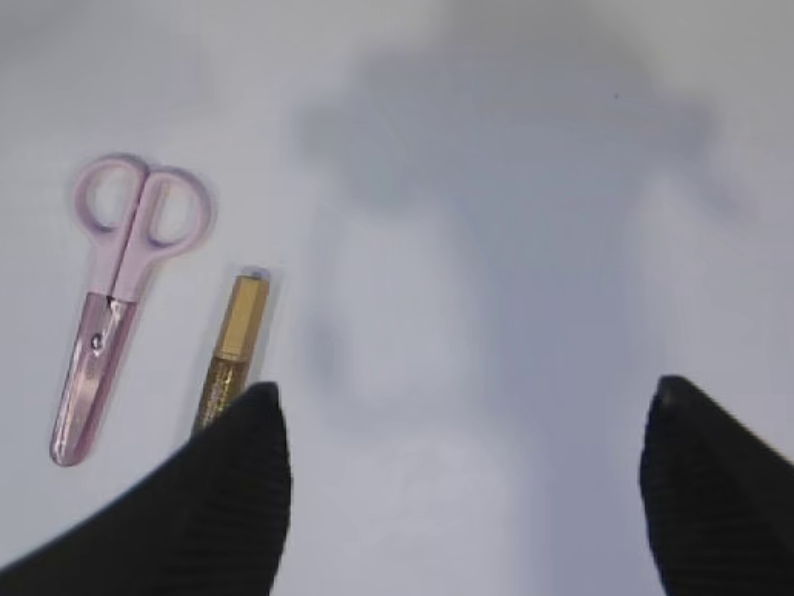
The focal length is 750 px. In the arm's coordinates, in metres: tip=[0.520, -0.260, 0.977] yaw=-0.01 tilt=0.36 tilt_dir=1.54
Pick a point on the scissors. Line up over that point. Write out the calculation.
Scissors: at (130, 248)
Going straight down, the gripper lands at: (450, 275)
Offset right in the picture ≈ -0.126 m
Offset up in the picture ≈ 0.012 m
Picture right, in the arm's axes = (cos(yaw), sin(yaw)) = (cos(-0.01), sin(-0.01)) = (1.000, -0.010)
Picture up, in the arm's axes = (-sin(yaw), cos(yaw)) = (0.010, 1.000)
Move = offset right · picture right + offset up · picture up = -0.126 · (1.000, -0.010) + 0.012 · (0.010, 1.000) = (-0.126, 0.013) m
Target = tip + move = (0.520, -0.260) + (-0.126, 0.013) = (0.394, -0.247) m
Distance to move = √((-0.126)² + 0.013²) = 0.127 m
Lined up before the move (within 0.02 m)? 0.127 ≥ 0.02, so no
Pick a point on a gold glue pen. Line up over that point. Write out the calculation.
Gold glue pen: at (228, 370)
Going straight down, the gripper lands at: (450, 275)
Offset right in the picture ≈ -0.087 m
Offset up in the picture ≈ -0.035 m
Picture right, in the arm's axes = (cos(yaw), sin(yaw)) = (cos(-0.01), sin(-0.01)) = (1.000, -0.010)
Picture up, in the arm's axes = (-sin(yaw), cos(yaw)) = (0.010, 1.000)
Move = offset right · picture right + offset up · picture up = -0.087 · (1.000, -0.010) + (-0.035) · (0.010, 1.000) = (-0.087, -0.034) m
Target = tip + move = (0.520, -0.260) + (-0.087, -0.034) = (0.433, -0.294) m
Distance to move = √((-0.087)² + (-0.034)²) = 0.093 m
Lined up before the move (within 0.02 m)? 0.093 ≥ 0.02, so no
